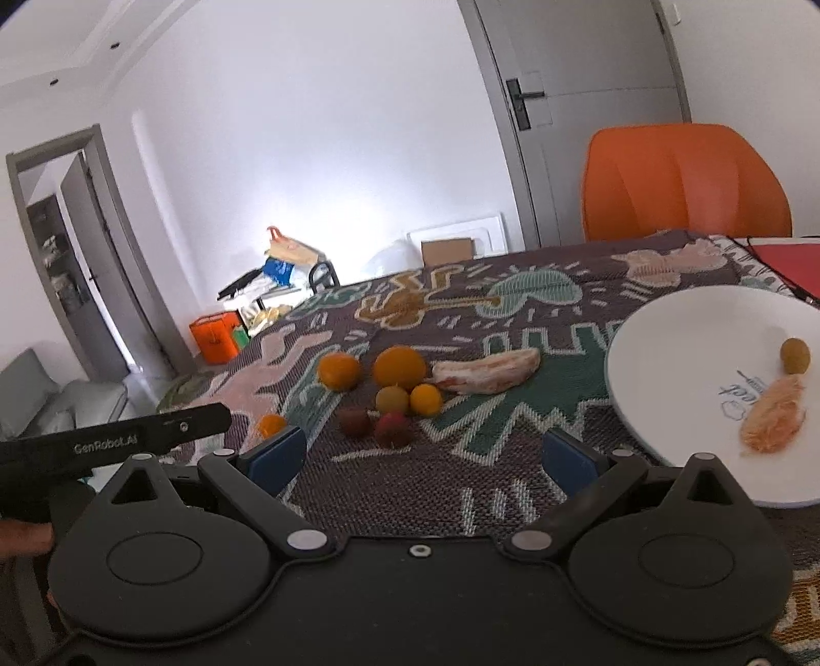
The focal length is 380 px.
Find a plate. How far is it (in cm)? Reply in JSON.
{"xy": [696, 357], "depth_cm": 22.2}
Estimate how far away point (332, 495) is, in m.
0.232
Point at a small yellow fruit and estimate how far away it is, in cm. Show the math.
Position in the image: (425, 398)
Edges: (426, 383), (426, 417)
Size in the image = 417 - 383 = 34 px
Real size ~ 2.4 cm
Depth = focal length * real size / size in the image = 380 * 2.4 / 34 = 26.8 cm
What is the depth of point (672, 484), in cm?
7.1
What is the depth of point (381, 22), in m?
1.271
